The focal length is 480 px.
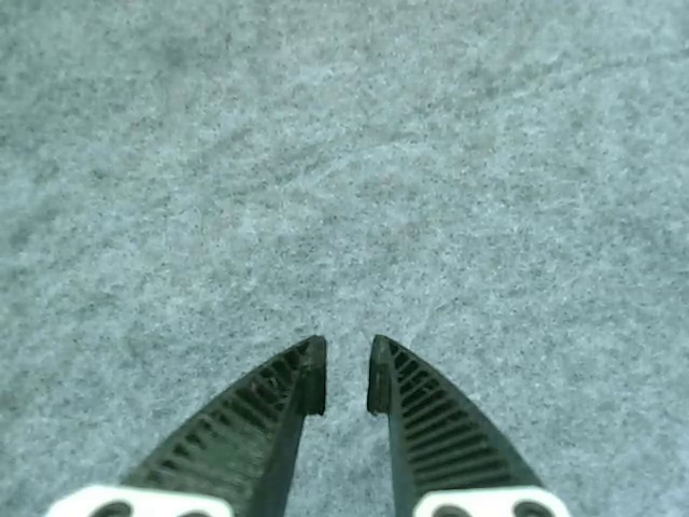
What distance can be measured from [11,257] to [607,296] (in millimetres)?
198

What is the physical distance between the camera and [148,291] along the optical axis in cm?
16.1

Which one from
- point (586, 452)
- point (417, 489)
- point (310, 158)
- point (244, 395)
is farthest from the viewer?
point (310, 158)

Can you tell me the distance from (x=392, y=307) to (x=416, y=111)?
2.75 inches

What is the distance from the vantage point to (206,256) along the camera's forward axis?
0.163 m

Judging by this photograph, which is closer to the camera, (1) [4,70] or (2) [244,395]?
(2) [244,395]

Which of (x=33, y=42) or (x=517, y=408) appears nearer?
(x=517, y=408)

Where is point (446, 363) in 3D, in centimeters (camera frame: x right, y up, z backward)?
(2.8, -3.3, -15.2)

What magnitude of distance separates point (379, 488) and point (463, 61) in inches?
5.73

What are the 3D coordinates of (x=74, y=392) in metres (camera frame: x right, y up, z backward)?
(-0.090, -0.042, -0.155)

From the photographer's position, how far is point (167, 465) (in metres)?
0.080

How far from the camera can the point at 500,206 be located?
0.535ft

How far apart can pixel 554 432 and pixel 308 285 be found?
88 millimetres

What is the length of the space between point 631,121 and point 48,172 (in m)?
0.203

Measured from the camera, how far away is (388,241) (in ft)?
0.531

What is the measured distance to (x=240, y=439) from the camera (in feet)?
0.284

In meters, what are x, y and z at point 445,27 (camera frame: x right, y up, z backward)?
(0.032, 0.085, -0.178)

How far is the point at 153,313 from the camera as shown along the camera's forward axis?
15.9 cm

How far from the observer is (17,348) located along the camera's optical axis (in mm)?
159

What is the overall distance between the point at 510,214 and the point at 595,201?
1.11 inches

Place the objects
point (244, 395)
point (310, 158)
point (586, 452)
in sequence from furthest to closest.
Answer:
point (310, 158), point (586, 452), point (244, 395)

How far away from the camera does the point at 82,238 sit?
0.546 ft

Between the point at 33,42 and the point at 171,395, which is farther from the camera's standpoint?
the point at 33,42
